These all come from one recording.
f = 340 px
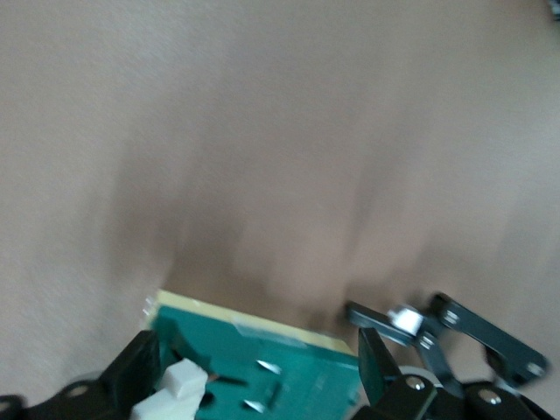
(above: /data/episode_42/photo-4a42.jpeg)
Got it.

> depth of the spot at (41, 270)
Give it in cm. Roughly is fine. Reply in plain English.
15 cm from the camera.
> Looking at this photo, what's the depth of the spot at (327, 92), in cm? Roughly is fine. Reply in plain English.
It's 18 cm away.
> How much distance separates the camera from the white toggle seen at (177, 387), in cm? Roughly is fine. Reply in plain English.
I'd say 12 cm.
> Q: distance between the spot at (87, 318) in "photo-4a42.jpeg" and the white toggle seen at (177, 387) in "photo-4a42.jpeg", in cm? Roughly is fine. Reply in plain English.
Roughly 8 cm in a straight line.
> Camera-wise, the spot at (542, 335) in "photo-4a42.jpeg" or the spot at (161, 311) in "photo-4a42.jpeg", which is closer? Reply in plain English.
That would be the spot at (161, 311) in "photo-4a42.jpeg".
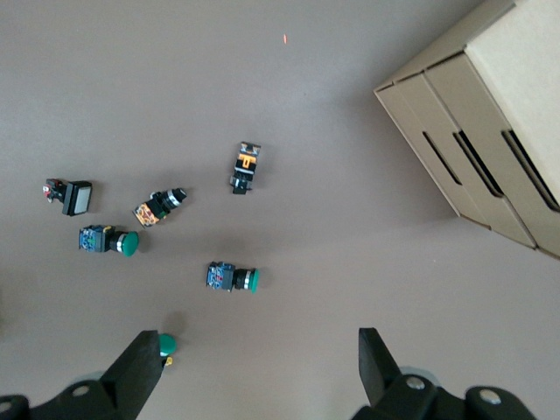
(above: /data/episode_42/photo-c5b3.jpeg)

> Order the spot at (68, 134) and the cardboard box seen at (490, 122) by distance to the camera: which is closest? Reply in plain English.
Going with the cardboard box seen at (490, 122).
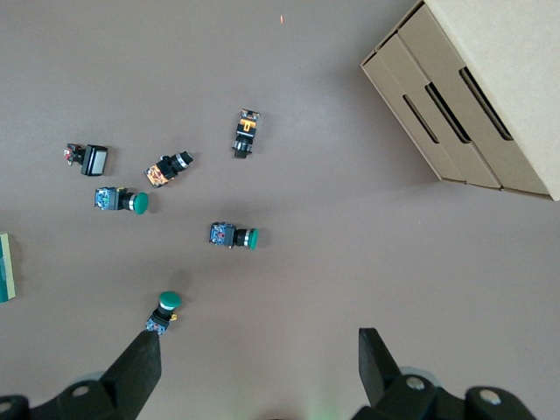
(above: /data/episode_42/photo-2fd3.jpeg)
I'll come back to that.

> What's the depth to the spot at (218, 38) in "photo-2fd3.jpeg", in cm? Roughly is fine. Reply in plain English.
The depth is 54 cm.
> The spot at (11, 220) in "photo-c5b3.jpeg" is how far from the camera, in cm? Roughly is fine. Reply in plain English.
I'd say 52 cm.
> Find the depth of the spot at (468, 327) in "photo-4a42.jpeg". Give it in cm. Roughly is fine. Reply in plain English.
It's roughly 18 cm from the lens.
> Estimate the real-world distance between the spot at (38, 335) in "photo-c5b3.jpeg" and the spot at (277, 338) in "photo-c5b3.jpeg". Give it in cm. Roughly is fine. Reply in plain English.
About 41 cm.
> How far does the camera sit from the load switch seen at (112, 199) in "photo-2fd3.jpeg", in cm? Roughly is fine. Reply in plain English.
56 cm, roughly.
